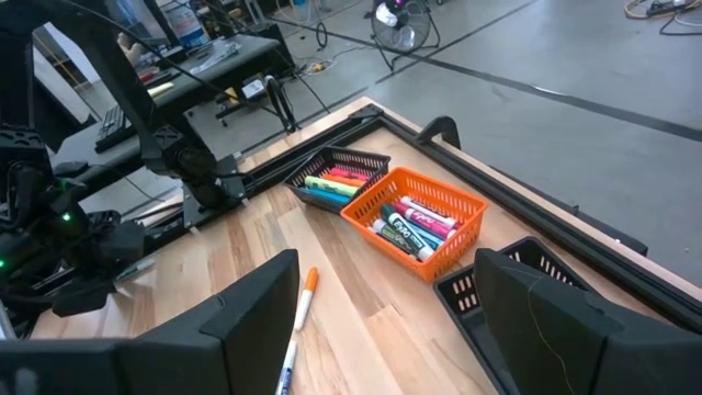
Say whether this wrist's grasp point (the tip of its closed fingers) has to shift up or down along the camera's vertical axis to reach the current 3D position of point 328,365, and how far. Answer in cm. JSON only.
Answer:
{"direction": "down", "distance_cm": 15.7}

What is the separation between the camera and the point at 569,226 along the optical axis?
0.380m

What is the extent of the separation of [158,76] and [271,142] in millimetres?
1698

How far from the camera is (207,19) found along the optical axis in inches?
54.09

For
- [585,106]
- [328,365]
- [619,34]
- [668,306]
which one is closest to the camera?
[668,306]

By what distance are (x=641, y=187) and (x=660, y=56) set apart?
4.040 ft

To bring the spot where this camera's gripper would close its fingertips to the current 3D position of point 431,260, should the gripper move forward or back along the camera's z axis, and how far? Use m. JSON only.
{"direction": "forward", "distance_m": 0.259}

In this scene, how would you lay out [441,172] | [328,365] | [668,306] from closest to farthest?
[668,306] < [328,365] < [441,172]

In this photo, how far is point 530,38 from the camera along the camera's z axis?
2.922 m

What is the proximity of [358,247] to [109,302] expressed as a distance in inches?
17.27

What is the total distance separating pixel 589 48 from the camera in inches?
97.51

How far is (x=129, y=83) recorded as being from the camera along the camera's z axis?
536 mm

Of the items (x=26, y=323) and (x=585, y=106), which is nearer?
(x=26, y=323)

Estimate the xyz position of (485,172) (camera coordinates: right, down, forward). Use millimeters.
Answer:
(187, -36, 498)

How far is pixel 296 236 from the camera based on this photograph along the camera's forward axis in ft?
1.816

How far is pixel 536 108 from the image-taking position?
2.149 m

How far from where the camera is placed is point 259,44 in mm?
1088

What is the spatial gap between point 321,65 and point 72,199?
3.937 metres

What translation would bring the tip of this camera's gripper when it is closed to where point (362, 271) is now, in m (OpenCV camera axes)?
(0.003, 0.075, 0.345)

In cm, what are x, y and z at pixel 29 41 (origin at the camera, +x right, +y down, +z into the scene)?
(-40.3, -19.6, 43.9)

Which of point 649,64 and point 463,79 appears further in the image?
point 463,79

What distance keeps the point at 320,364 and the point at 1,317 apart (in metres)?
0.556

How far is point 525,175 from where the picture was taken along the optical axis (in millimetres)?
1754

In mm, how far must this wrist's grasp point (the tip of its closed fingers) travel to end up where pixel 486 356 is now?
275

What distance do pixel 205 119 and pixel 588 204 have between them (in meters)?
3.655

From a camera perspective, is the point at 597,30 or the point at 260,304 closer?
the point at 260,304

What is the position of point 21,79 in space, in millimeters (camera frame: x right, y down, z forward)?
(-407, -146, 433)
